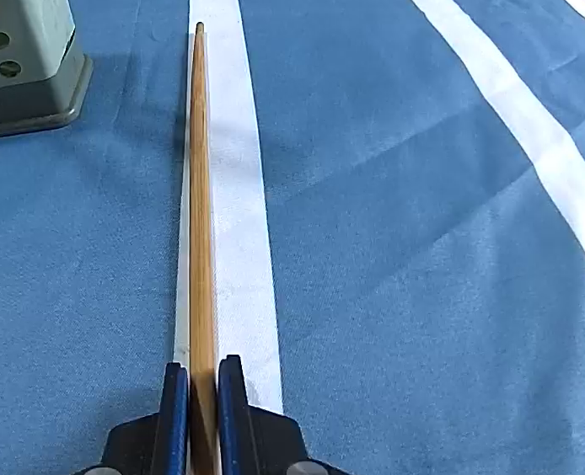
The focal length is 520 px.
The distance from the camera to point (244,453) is 0.08 m.
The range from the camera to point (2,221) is 0.16 m.
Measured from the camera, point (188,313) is 0.14 m away.
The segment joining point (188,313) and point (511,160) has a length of 0.13 m.
